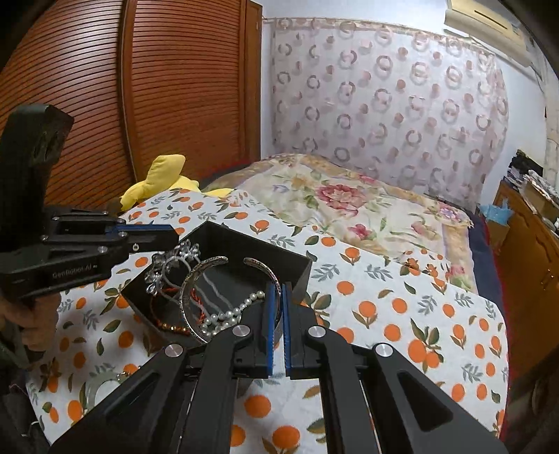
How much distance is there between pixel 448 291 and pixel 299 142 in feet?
6.778

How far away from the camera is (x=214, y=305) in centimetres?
21.3

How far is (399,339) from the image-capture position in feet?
0.579

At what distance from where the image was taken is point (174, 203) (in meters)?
0.388

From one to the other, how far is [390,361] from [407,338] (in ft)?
0.536

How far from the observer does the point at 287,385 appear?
15.0 cm

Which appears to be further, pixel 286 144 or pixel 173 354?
pixel 286 144

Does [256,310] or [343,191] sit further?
[343,191]

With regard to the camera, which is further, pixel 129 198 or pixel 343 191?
pixel 343 191

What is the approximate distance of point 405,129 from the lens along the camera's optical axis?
56.59 inches

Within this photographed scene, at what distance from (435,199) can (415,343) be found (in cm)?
195.6

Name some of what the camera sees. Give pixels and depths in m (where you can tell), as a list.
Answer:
- silver hair comb (167,262): 0.160 m
- pale green ring (94,384)
- bangle (195,279)
- red cord (174,290)
- open box (244,251): 0.225 m

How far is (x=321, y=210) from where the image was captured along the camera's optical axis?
2.960ft

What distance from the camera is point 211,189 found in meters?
0.937

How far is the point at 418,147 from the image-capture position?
144.7cm

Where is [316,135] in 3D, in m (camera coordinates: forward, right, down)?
(1.893, 0.368, -0.966)

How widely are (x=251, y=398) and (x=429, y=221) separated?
3.537 ft

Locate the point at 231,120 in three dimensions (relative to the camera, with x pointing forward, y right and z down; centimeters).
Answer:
(108.4, -26.8, -65.8)
